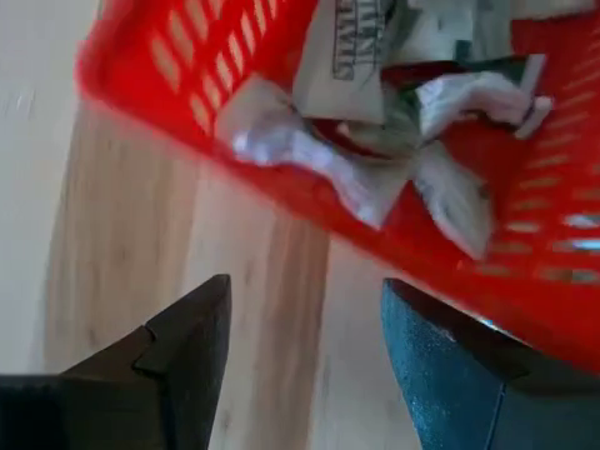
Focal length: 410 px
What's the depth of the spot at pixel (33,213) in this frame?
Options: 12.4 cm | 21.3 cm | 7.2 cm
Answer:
12.4 cm
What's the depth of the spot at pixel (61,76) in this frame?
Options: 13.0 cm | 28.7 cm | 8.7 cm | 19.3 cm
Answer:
13.0 cm
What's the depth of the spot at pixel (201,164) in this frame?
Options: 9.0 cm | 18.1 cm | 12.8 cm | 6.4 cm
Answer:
12.8 cm
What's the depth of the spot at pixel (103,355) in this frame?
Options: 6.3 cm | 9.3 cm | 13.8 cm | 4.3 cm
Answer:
6.3 cm
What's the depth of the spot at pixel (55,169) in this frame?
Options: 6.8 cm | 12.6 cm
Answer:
12.6 cm
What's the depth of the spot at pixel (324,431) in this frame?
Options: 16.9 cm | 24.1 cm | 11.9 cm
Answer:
11.9 cm
